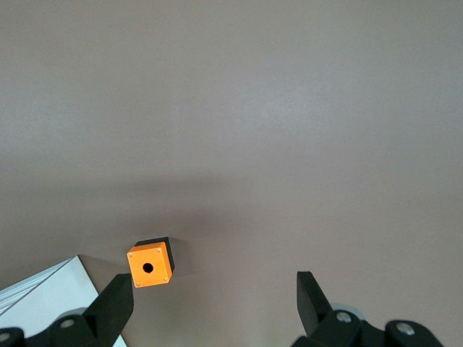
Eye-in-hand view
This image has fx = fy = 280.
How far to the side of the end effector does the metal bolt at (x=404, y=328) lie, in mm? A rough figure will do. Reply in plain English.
The sideways correction needed to align the end effector with the metal bolt at (x=404, y=328) is 69 mm right.
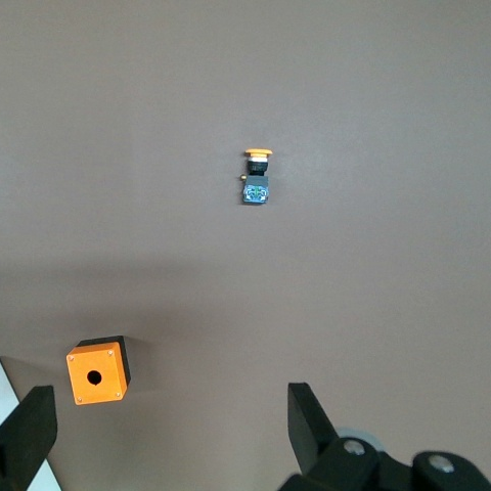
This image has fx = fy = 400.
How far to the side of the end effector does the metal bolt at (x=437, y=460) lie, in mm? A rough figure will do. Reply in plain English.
The sideways correction needed to align the end effector with the metal bolt at (x=437, y=460) is 69 mm right.
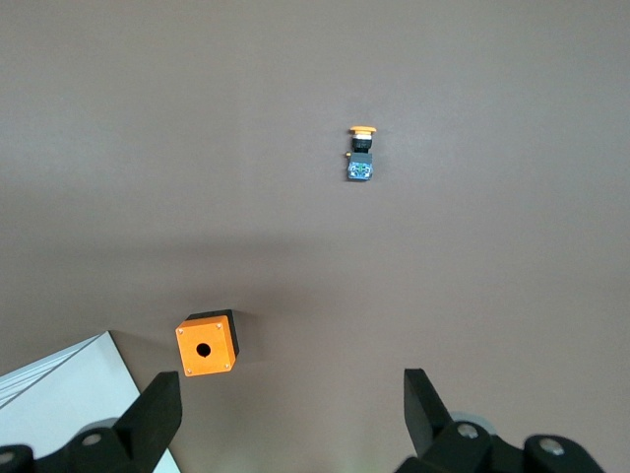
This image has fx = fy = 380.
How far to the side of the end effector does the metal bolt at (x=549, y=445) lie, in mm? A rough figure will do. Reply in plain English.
The sideways correction needed to align the end effector with the metal bolt at (x=549, y=445) is 69 mm right.
